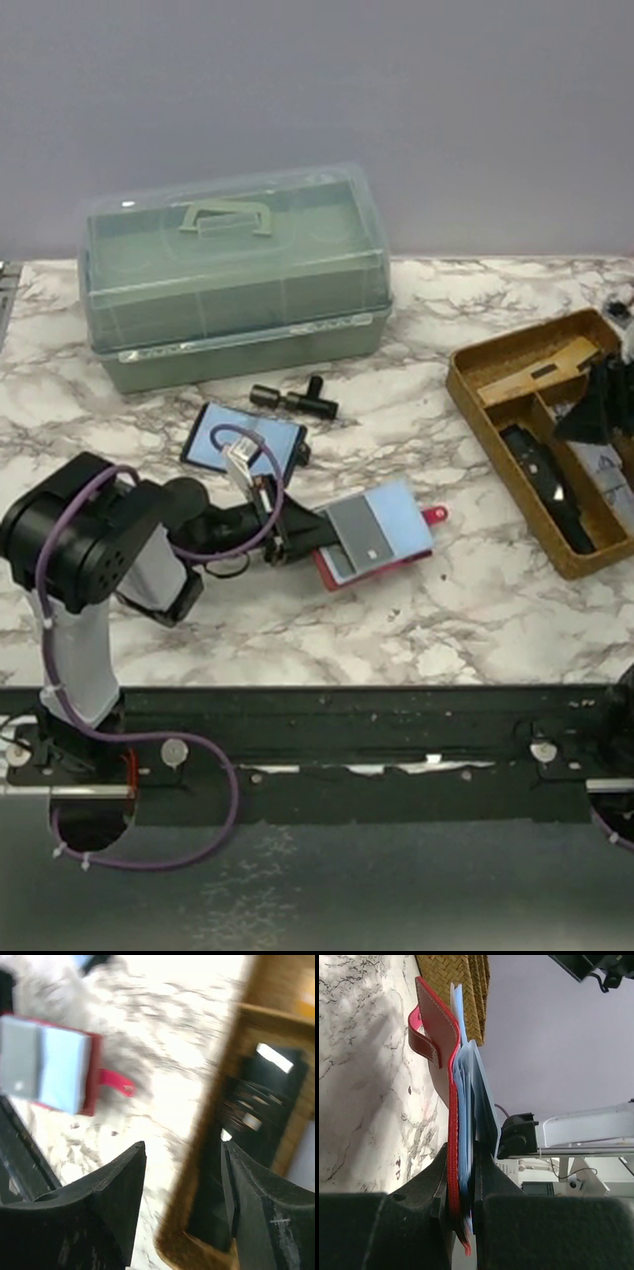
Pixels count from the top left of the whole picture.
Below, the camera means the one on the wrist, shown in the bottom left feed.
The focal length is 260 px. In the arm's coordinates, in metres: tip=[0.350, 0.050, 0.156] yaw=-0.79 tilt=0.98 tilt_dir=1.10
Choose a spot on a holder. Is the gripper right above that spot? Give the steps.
Holder: at (45, 1063)
Spot straight below the gripper: (243, 1137)
Gap right in the image ≈ -0.222 m
Gap up in the image ≈ 0.090 m
Image right, in the arm's axes = (cos(yaw), sin(yaw)) = (cos(-0.79), sin(-0.79)) = (0.704, -0.710)
Image up, in the arm's axes = (-sin(yaw), cos(yaw)) = (0.710, 0.704)
Move = gap right · image right + gap up · image up = -0.222 · (0.704, -0.710) + 0.090 · (0.710, 0.704) = (-0.092, 0.221) m
Goal = tip + move = (0.350, 0.050) + (-0.092, 0.221) = (0.258, 0.271) m
Length of the move = √((-0.092)² + 0.221²) = 0.239 m
Lined up (within 0.02 m)? 0.239 ≥ 0.02, so no
